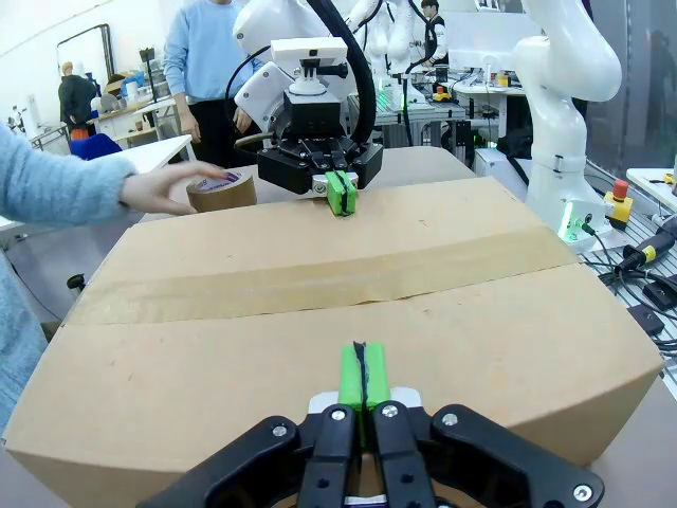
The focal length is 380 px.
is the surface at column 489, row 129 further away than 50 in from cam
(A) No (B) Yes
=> (B)
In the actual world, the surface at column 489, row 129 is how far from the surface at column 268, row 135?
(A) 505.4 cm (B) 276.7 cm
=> (B)
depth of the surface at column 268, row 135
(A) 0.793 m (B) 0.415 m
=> (B)
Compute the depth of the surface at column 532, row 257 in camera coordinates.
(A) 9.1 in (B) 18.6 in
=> (A)
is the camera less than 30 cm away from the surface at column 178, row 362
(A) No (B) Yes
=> (B)
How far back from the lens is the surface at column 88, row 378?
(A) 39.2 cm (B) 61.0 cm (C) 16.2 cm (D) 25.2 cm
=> (C)
